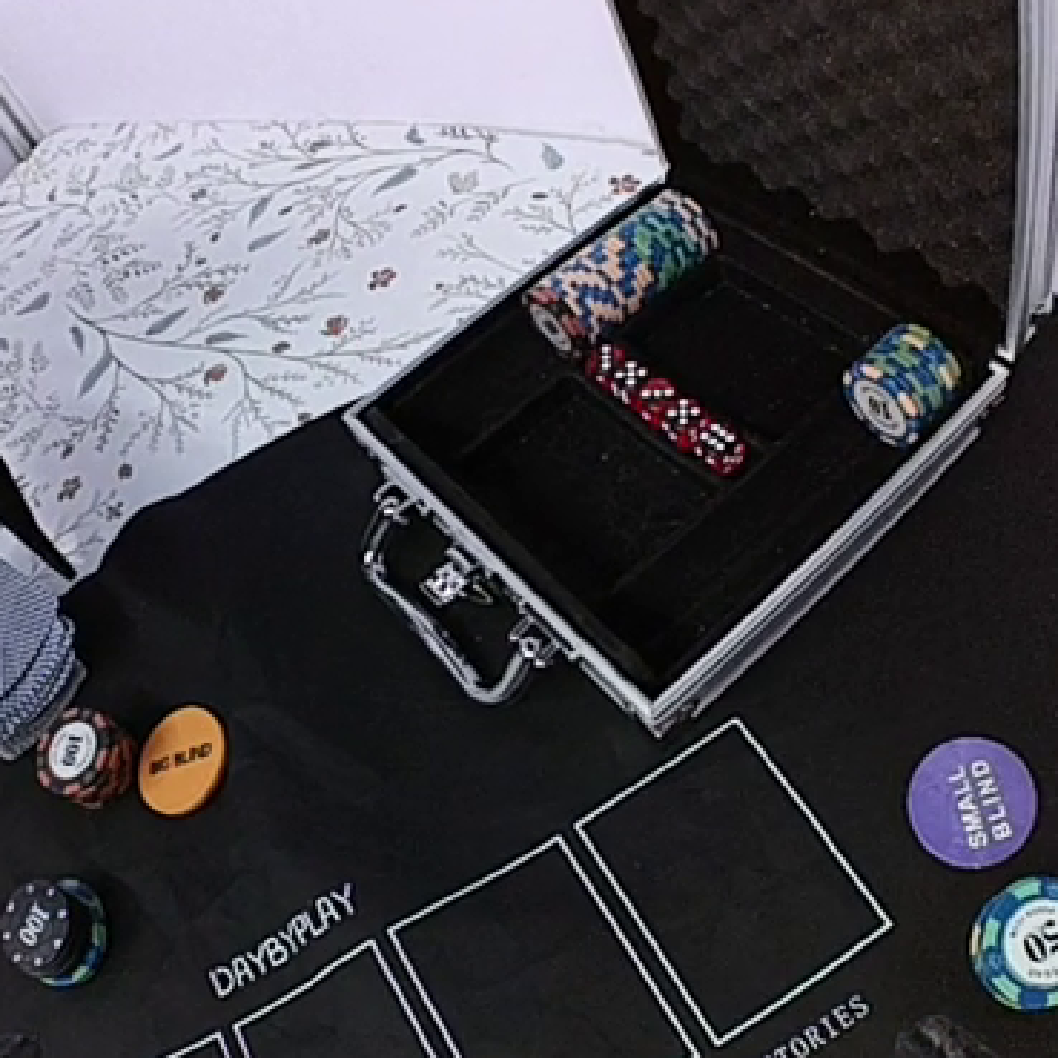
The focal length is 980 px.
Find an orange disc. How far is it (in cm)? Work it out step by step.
Pixel: (182, 758)
Edges: (157, 812), (207, 712)
Span in the image = √((207 − 157)² + (812 − 712)²) = 112 px
Physical span ≈ 4.8 cm
Depth = focal length × physical span ÷ span in the image = 980 × 4.8 ÷ 112 = 42.0 cm
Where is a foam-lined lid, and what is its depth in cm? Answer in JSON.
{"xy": [827, 58], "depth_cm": 30.1}
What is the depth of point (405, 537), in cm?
42.1
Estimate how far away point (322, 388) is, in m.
0.497
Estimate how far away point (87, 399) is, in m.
0.560
